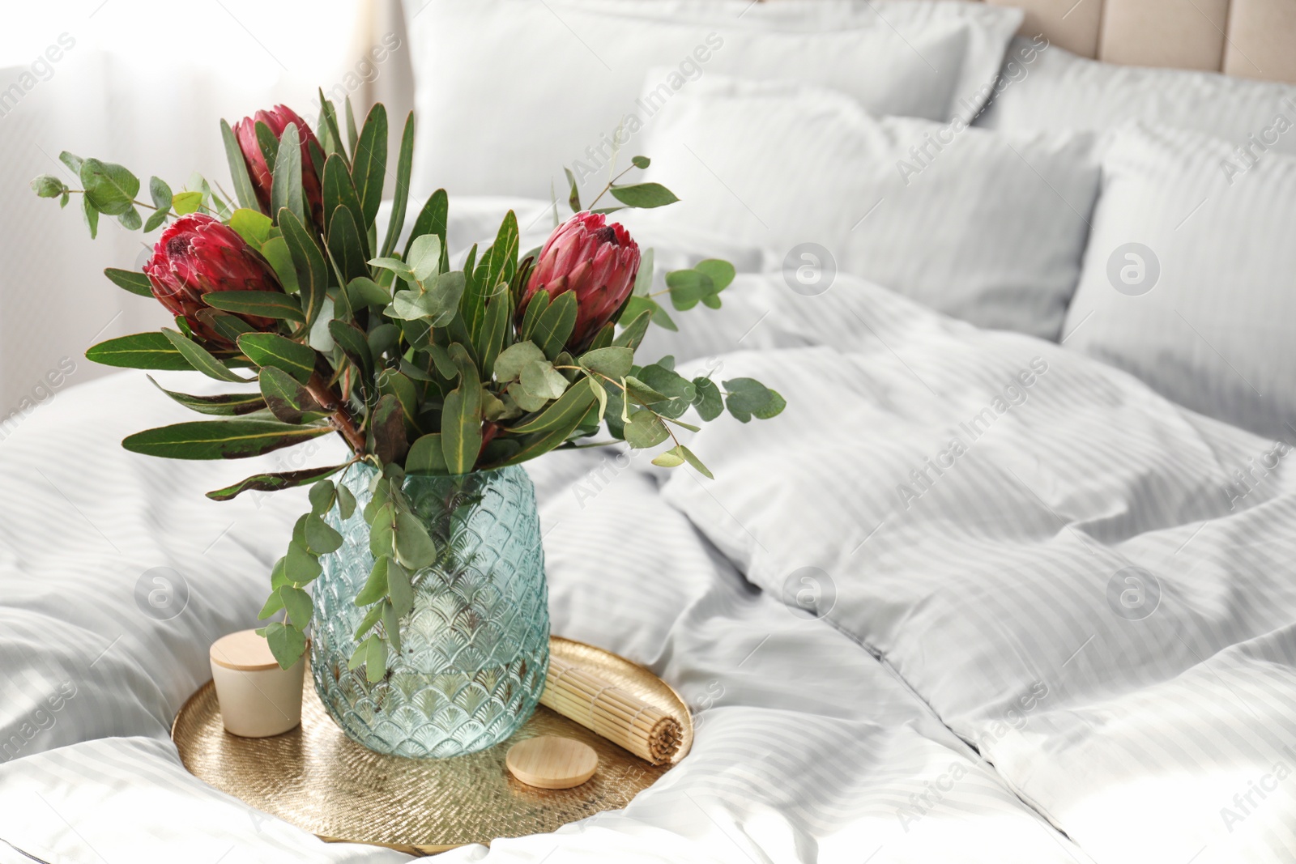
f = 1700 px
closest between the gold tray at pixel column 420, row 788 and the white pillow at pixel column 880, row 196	the gold tray
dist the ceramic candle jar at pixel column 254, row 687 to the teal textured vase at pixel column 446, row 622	0.17 metres
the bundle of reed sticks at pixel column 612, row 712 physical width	0.04 metres
